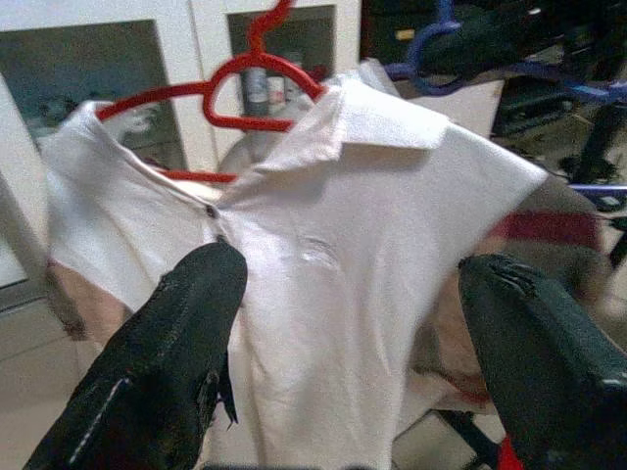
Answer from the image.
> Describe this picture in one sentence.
Two dark gripper fingers are in front of a pale collared shirt on a red hanger, with a cabinet and some clutter behind it.
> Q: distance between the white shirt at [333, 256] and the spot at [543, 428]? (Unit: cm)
My estimate is 21.2 cm.
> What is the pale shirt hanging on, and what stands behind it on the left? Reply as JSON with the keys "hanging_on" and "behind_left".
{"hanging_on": "red hanger", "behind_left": "white cabinet with glass panes"}
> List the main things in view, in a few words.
Shirt, red hanger, blue hanger, gripper fingers, white cabinet
